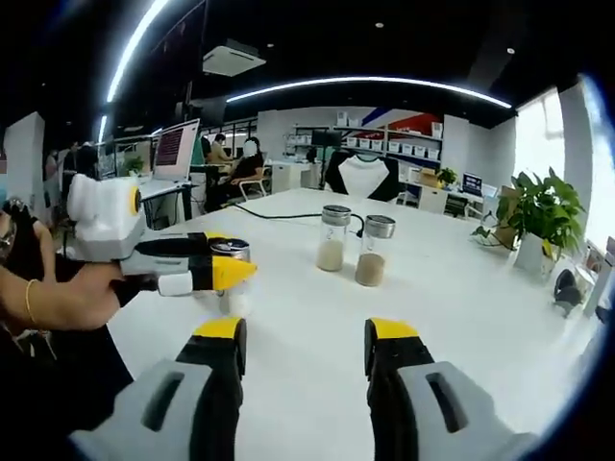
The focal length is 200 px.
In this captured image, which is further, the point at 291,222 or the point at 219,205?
the point at 219,205

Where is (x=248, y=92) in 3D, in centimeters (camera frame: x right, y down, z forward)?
(-130.1, -318.5, 378.4)

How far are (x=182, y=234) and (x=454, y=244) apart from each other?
73.2 cm

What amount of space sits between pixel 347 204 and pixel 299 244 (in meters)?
0.512

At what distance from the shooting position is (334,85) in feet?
13.509

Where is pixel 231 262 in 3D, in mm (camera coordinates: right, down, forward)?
(-67, 30, 175)

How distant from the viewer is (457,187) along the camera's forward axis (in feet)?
7.918

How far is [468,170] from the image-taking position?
344.4 cm

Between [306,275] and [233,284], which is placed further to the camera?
[306,275]

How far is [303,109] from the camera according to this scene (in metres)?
4.986

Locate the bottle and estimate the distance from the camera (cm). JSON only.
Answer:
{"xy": [231, 250], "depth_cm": 19.3}

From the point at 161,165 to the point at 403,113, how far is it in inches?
209.27

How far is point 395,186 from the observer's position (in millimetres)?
1100

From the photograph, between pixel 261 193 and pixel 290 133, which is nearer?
pixel 261 193

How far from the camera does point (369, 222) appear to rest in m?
0.328

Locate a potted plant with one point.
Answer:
[544,216]

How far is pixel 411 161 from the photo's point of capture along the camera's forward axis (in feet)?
13.572

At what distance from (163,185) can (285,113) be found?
5522 mm

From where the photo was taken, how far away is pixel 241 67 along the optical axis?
7.993ft
